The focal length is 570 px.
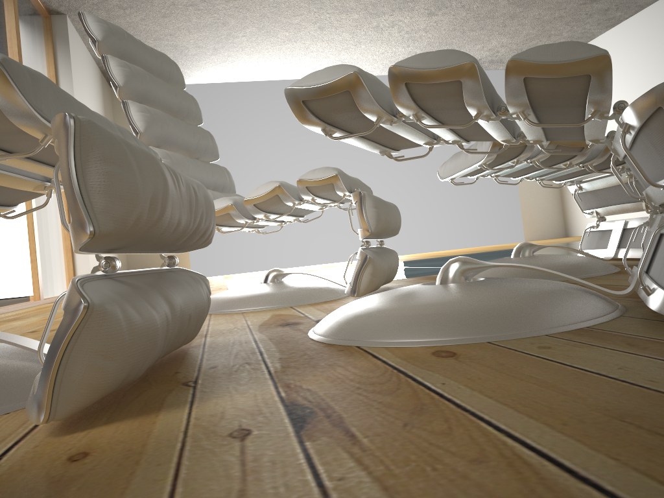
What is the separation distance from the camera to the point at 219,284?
416 centimetres

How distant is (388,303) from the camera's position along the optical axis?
937mm

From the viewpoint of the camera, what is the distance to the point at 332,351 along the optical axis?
2.74 ft

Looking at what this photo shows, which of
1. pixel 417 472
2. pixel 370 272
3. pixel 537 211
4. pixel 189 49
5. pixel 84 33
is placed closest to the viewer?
pixel 417 472

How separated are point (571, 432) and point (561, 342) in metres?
0.34

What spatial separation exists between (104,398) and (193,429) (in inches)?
8.9

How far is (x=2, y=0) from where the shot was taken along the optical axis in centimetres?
381

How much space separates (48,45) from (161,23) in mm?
1018

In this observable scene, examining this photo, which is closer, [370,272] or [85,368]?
[85,368]

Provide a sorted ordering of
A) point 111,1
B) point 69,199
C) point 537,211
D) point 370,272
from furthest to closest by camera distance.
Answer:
point 537,211 > point 111,1 > point 370,272 > point 69,199

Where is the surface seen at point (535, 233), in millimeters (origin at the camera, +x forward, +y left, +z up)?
(8084, -2868, -28)

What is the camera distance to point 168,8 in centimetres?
511

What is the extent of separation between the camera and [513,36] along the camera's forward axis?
680 centimetres

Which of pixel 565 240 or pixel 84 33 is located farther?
pixel 565 240

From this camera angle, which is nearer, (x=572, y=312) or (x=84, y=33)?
(x=572, y=312)

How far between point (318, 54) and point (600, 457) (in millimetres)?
6726

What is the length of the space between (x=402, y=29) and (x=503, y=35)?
1370 millimetres

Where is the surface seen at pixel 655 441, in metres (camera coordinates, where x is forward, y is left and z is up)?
(0.37, -0.21, -0.13)

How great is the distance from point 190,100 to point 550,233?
23.0ft

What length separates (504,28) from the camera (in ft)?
21.4

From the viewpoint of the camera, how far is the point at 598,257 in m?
1.82

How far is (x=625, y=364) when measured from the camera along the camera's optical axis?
576mm

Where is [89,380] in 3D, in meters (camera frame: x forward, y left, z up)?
(0.55, 0.23, -0.14)
